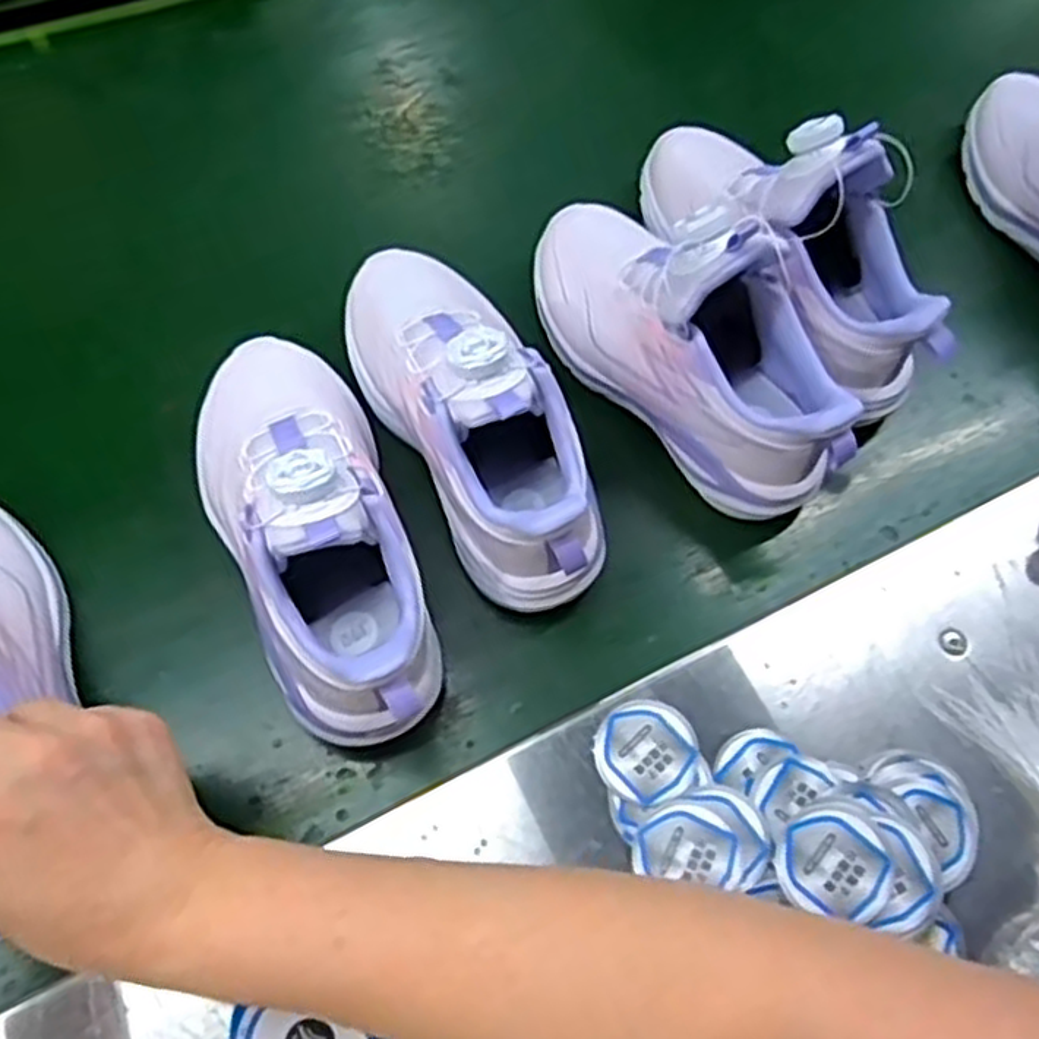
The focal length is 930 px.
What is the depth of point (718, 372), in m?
0.462
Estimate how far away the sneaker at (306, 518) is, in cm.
44.3
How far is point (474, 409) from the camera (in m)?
0.448
